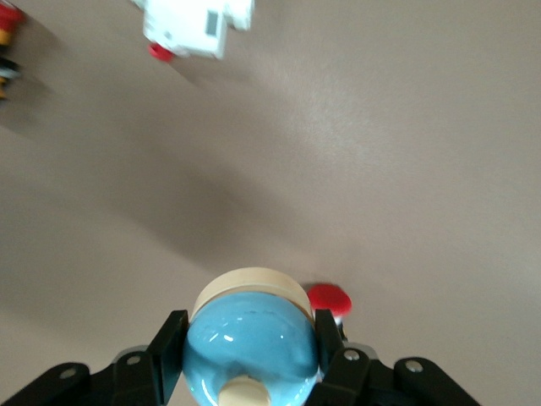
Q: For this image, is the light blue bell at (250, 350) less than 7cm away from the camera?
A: no
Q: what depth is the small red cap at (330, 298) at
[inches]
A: 10.6in
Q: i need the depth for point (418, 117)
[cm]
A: 24.5cm
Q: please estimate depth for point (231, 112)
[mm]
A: 239mm
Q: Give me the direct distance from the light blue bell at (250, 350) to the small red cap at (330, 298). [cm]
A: 15.9cm
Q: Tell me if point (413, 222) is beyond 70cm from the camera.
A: no
